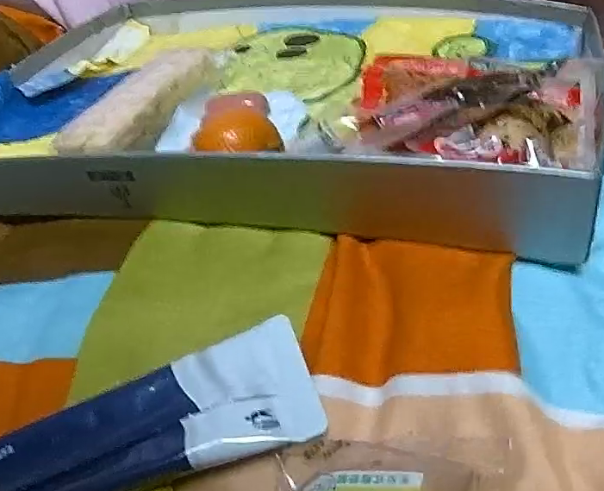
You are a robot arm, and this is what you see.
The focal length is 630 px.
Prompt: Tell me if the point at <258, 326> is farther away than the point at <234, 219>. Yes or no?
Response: no

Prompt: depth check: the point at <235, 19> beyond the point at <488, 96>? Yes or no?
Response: yes

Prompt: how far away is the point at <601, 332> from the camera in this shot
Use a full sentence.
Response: From where the picture was taken, the point at <601, 332> is about 186 mm away.

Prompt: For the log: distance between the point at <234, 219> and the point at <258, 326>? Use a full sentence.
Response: The distance of the point at <234, 219> from the point at <258, 326> is about 65 mm.

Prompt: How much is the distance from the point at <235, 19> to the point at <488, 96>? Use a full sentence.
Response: The point at <235, 19> and the point at <488, 96> sit about 272 mm from each other.

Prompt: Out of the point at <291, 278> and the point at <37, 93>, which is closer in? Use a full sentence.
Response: In the depth comparison of the point at <291, 278> and the point at <37, 93>, the closer one is the point at <291, 278>.

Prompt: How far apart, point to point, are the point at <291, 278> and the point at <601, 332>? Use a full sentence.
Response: The actual distance between the point at <291, 278> and the point at <601, 332> is close to 105 mm.

